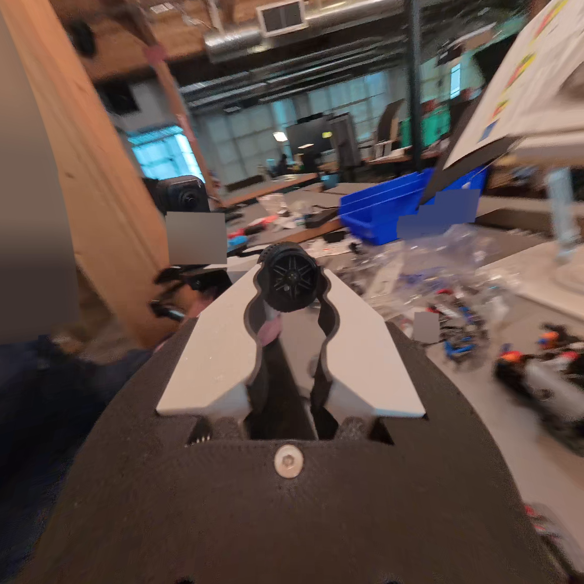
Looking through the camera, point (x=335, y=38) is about 488.8 cm away.
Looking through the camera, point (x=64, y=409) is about 24.2 cm away.
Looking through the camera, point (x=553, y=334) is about 24.6 cm away.
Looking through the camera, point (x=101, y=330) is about 242.5 cm away.
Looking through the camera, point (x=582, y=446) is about 17.8 cm away.
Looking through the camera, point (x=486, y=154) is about 37.2 cm away.
